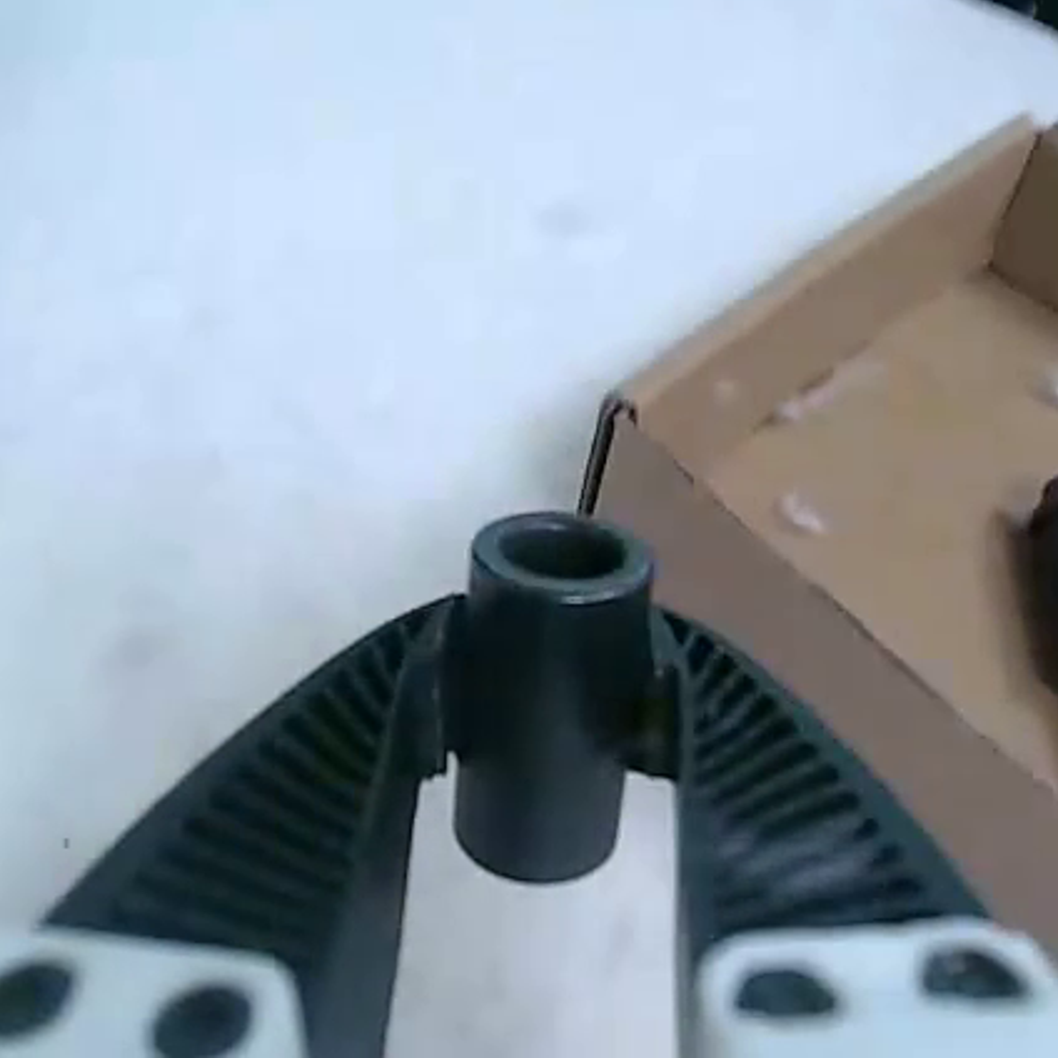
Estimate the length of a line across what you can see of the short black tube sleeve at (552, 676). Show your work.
Real size ≈ 4.3 cm
Endpoints: (535, 512), (574, 879)
Apparent size = sqrt((574 - 535)^2 + (879 - 512)^2) = 369 px
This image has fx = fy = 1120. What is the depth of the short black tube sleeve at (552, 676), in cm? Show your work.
Depth = focal length * real size / apparent size = 1120 * 4.3 / 369 = 13.1 cm
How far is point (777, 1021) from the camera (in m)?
0.071
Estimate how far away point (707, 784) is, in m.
0.098
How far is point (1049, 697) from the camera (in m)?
0.211
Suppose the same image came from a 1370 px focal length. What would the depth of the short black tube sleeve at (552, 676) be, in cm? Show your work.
Depth = focal length * real size / apparent size = 1370 * 4.3 / 369 = 16.0 cm
